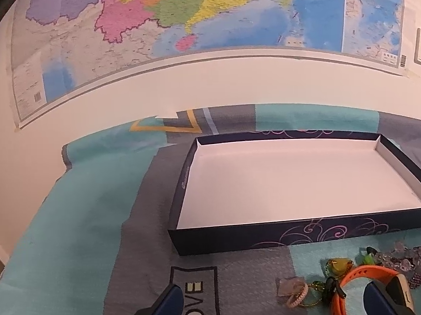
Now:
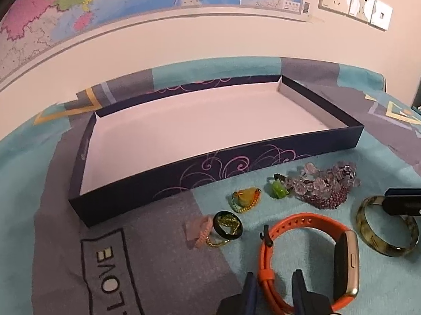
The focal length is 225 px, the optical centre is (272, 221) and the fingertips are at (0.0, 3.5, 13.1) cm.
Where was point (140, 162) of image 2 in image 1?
[240, 205]
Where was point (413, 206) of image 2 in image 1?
out of view
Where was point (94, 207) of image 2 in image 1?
[192, 241]
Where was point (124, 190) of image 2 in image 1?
[226, 235]
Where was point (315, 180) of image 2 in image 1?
[402, 260]
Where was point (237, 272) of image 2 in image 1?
out of view
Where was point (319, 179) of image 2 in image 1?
[406, 260]
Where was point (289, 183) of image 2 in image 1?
[379, 258]
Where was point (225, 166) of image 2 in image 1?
[325, 232]
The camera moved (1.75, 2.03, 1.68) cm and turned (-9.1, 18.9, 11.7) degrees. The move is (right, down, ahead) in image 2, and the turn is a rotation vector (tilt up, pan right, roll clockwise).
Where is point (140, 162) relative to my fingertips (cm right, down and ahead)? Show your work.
Same point in image 1: (240, 205)
Lens distortion: too large to triangulate
Depth by eye ≈ 18.6 cm
Right of the camera ≈ -12.9 cm
Down from the camera ≈ -5.8 cm
From the fingertips = (right, down, depth) − fingertips = (-12.9, -5.8, 18.6) − (0.0, 3.5, 13.1) = (-12.9, -9.3, 5.5) cm
Would closing now pinch that exact spot? no
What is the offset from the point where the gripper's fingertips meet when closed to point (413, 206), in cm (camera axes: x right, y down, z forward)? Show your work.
Same point in image 1: out of view, so can't triangulate
Depth by eye ≈ 16.4 cm
Right of the camera ≈ 11.9 cm
Down from the camera ≈ -1.3 cm
From the fingertips = (right, down, depth) − fingertips = (11.9, -1.3, 16.4) − (0.0, 3.5, 13.1) = (11.9, -4.8, 3.3) cm
Would closing now pinch that exact spot? no
